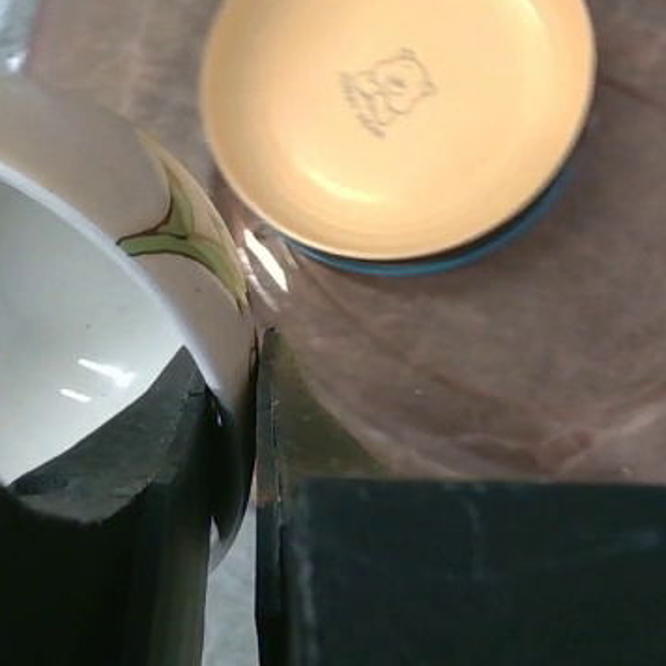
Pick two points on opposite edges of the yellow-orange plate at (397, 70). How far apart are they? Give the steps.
True size ≈ 19.9 cm
Edge pixels: (202, 75), (593, 75)
Size in pixels = 593 − 202 = 391 px
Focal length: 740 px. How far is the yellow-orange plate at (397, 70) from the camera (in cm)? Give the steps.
Depth = focal length × true size ÷ size in pixels = 740 × 19.9 ÷ 391 = 37.7 cm
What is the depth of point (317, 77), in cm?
40.7
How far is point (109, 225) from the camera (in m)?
0.102
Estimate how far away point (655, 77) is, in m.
0.401
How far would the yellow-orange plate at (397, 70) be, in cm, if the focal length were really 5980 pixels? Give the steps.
Depth = focal length × true size ÷ size in pixels = 5980 × 19.9 ÷ 391 = 304.4 cm
